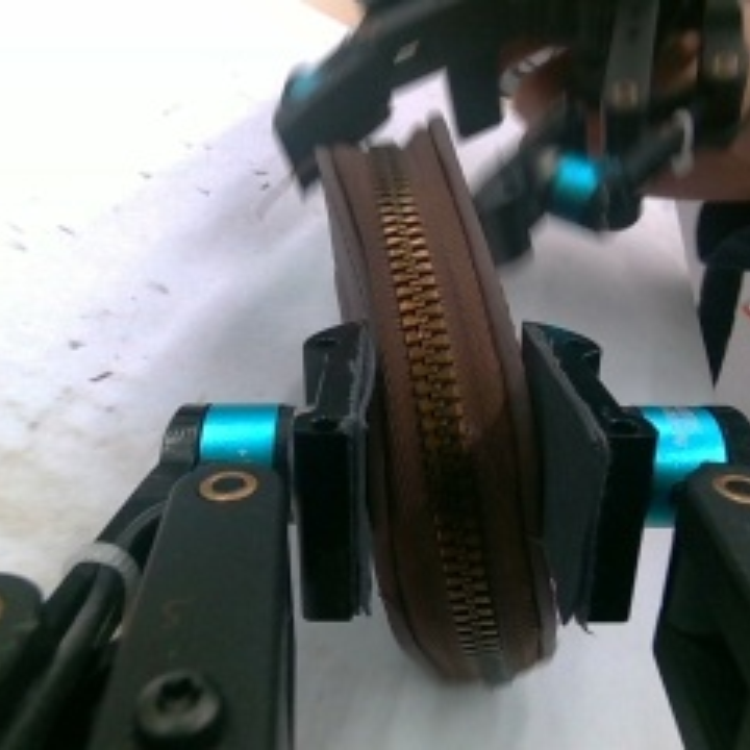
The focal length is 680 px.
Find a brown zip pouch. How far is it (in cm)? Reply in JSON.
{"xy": [454, 467], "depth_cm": 9.8}
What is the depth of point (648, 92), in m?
0.17
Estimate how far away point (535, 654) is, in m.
0.11
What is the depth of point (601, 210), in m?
0.16
